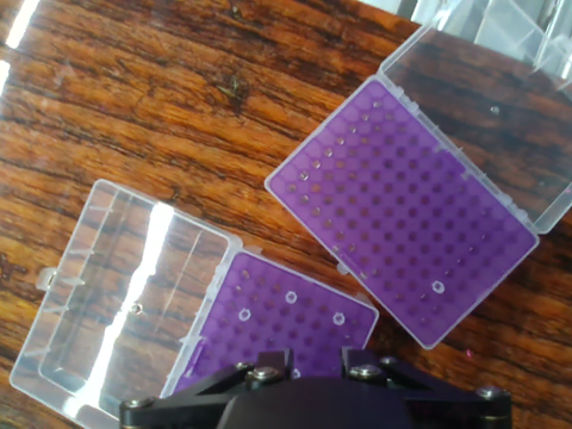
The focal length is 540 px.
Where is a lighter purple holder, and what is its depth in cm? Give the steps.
Location: (387, 197)
Edges: (320, 125), (485, 296)
Span in pixels = √((485 - 320)² + (296 - 125)²) = 238 px
Real span ≈ 12.2 cm
Depth = focal length · real span / span in pixels = 540 · 12.2 / 238 = 27.7 cm
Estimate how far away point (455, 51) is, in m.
0.320
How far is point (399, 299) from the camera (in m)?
0.276
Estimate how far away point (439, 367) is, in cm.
32.1
